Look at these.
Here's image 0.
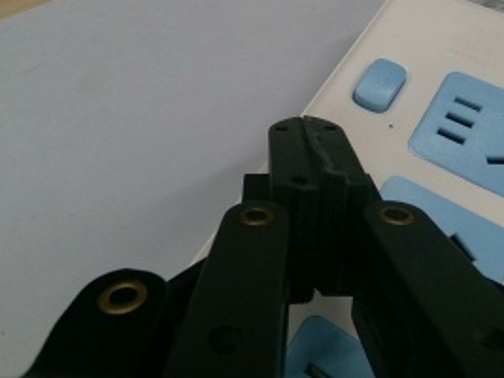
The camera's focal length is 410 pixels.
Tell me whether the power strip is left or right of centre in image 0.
right

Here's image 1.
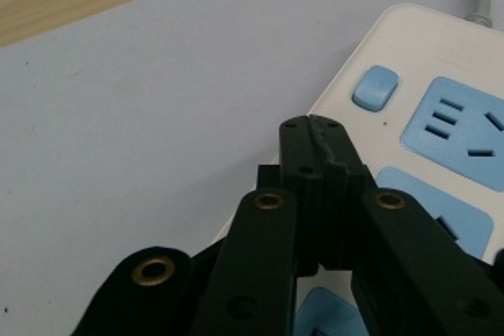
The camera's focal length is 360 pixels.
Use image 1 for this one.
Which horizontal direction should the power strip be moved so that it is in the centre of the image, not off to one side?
left

